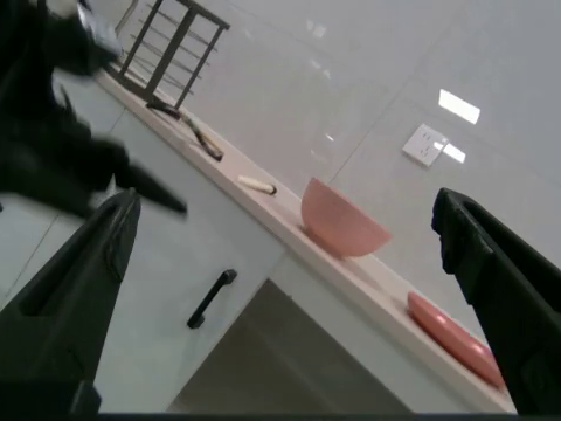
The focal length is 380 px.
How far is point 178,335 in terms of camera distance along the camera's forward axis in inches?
21.86

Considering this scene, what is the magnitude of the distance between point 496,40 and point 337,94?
41.9 cm

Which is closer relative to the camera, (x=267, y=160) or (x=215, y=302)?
(x=215, y=302)

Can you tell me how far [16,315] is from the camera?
70 mm

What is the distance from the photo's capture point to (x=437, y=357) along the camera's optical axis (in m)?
0.406

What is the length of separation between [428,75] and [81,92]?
0.861m

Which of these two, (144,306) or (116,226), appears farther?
(144,306)

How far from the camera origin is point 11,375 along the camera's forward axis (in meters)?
0.059

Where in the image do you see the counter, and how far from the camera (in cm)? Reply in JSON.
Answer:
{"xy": [264, 222], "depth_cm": 51.0}

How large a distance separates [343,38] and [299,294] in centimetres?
92.8

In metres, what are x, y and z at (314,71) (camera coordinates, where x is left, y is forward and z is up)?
(-0.103, 1.180, 0.430)

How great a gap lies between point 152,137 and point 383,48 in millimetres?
772

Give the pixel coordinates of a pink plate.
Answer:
(457, 333)

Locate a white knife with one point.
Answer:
[258, 185]

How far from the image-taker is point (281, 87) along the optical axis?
48.26 inches

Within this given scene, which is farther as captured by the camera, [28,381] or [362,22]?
[362,22]

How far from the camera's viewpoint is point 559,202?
2.905ft

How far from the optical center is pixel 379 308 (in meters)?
0.435

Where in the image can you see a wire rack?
(164, 47)

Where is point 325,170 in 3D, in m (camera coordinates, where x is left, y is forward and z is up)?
(-0.128, 1.124, 0.118)

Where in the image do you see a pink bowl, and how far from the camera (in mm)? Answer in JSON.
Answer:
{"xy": [345, 225], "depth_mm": 508}

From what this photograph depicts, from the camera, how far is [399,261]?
1008 millimetres
